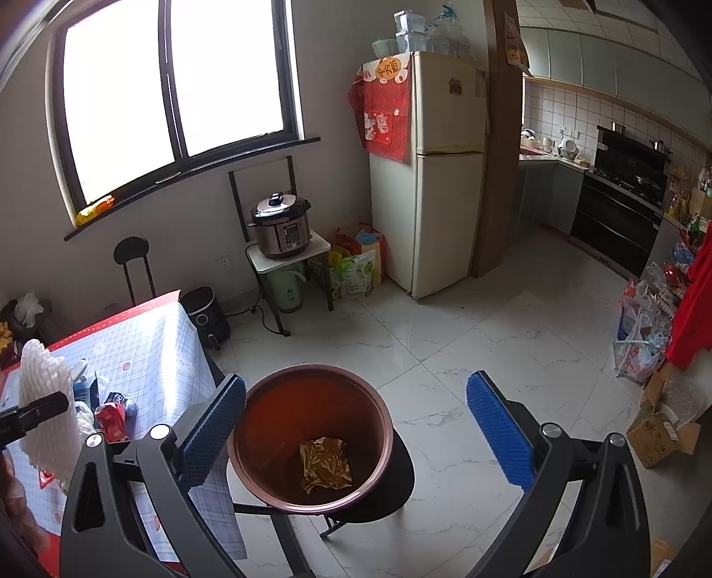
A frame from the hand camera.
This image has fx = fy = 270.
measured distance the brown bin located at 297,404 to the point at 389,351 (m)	0.9
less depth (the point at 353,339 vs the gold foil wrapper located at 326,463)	gold foil wrapper located at 326,463
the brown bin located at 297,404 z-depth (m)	0.5
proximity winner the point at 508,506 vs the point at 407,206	point at 508,506
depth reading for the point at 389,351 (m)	1.4
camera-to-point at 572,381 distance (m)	1.1
